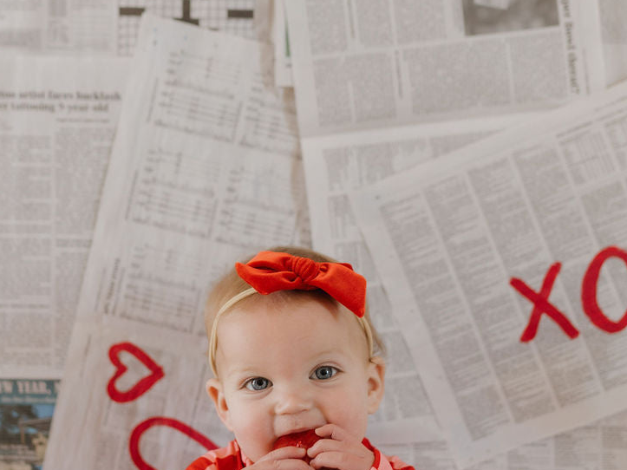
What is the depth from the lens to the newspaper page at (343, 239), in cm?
106.3
